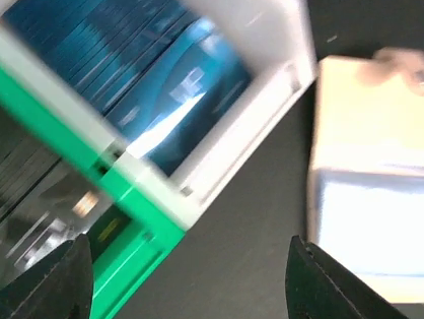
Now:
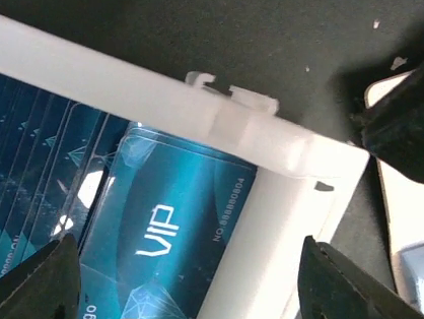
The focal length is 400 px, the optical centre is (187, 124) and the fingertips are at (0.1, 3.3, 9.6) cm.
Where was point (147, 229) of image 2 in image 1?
[181, 82]
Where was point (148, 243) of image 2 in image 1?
[178, 91]
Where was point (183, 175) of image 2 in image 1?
[213, 60]
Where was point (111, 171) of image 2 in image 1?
[176, 40]
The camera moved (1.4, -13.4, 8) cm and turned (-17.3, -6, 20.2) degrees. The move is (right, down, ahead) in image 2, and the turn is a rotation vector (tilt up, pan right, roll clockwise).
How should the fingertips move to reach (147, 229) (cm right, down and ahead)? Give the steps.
In image 1: (181, 82)
Lens distortion: small
With the camera's turn undone = (181, 82) rotated by (17.3, 6, -20.2) degrees = (186, -48)
Disparity in y = -48 - 229 = -277 px
Pixels from centre = -48 - 124 = -172 px
Depth = (focal length * move down - pixels from centre * move ahead) / disparity = (400 * (-13.4) - (-172) * 8) / (-277) = (-5360 - (-1376)) / (-277) = -3984 / (-277) = 14.4 cm
Right of the camera = (x - centre x) * depth / focal length = (147 - 187) * 14.4 / 400 = -1.4 cm
Down from the camera = (y - centre y) * depth / focal length = (229 - 124) * 14.4 / 400 = 3.8 cm
From the fingertips = (right, down, depth) - fingertips = (-1.4, 3.8, 14.4) - (0.1, 3.3, 9.6) = (-1.5, 0.5, 4.8) cm
Would the fingertips close on that exact spot? no
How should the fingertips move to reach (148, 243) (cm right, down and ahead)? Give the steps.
In image 1: (178, 91)
Lens distortion: small
With the camera's turn undone = (178, 91) rotated by (17.3, 6, -20.2) degrees = (186, -37)
Disparity in y = -37 - 243 = -280 px
Pixels from centre = -37 - 124 = -161 px
Depth = (focal length * move down - pixels from centre * move ahead) / disparity = (400 * (-13.4) - (-161) * 8) / (-280) = (-5360 - (-1288)) / (-280) = -4072 / (-280) = 14.5 cm
Right of the camera = (x - centre x) * depth / focal length = (148 - 187) * 14.5 / 400 = -1.4 cm
Down from the camera = (y - centre y) * depth / focal length = (243 - 124) * 14.5 / 400 = 4.3 cm
From the fingertips = (right, down, depth) - fingertips = (-1.4, 4.3, 14.5) - (0.1, 3.3, 9.6) = (-1.5, 1.0, 4.9) cm
Would the fingertips close on that exact spot? no
